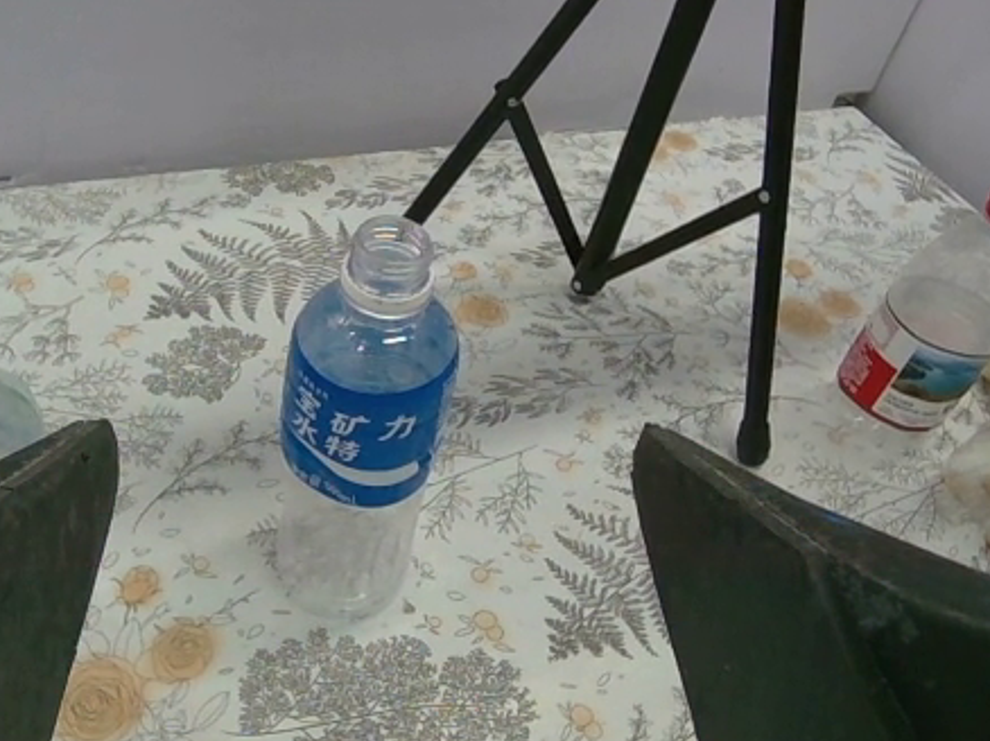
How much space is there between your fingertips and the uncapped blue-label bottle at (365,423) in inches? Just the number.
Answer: 6.4
